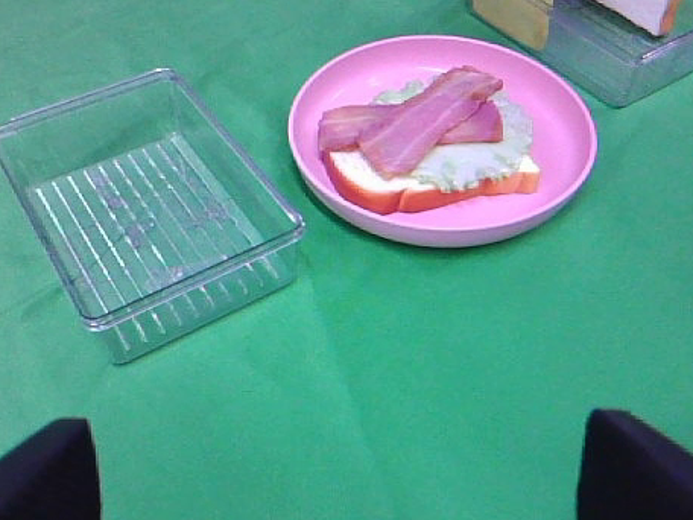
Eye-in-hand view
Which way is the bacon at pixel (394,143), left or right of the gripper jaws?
right
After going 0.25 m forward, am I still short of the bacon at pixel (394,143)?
Yes.
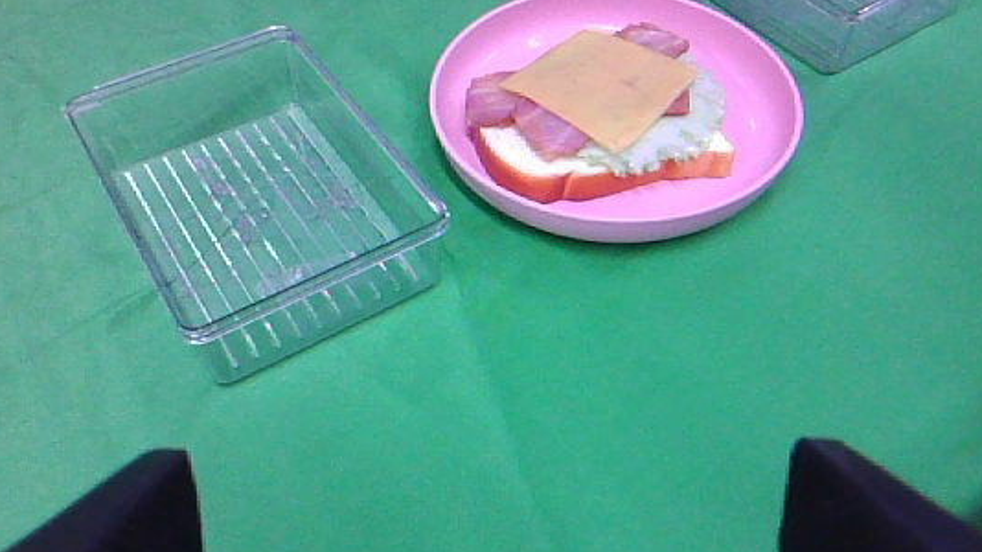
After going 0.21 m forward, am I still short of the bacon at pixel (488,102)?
Yes.
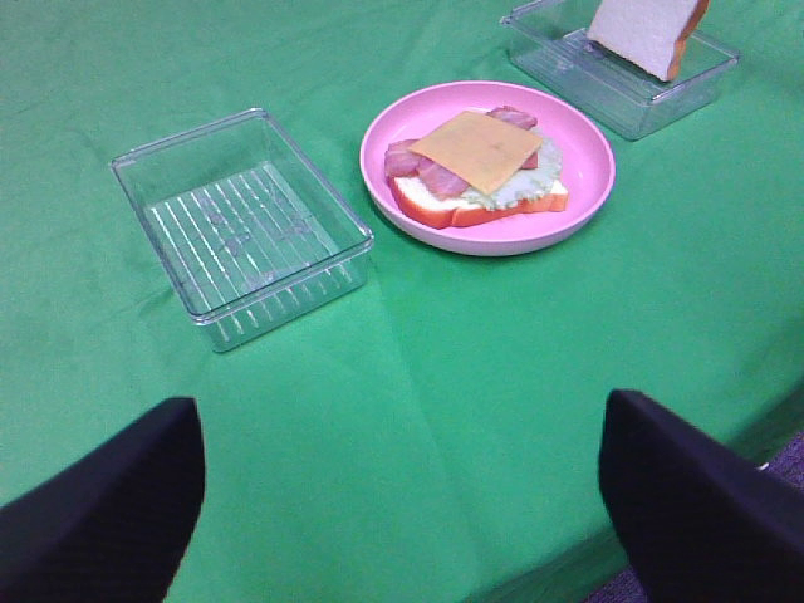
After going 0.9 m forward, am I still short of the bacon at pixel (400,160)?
No.
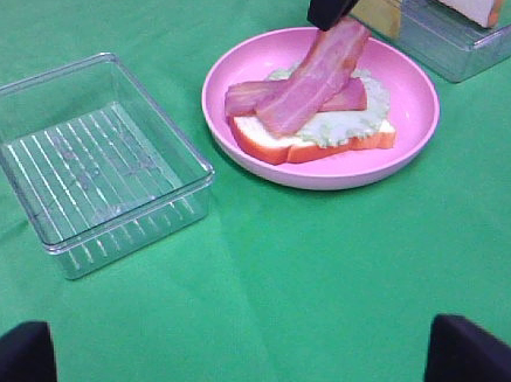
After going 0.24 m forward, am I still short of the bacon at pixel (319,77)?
Yes.
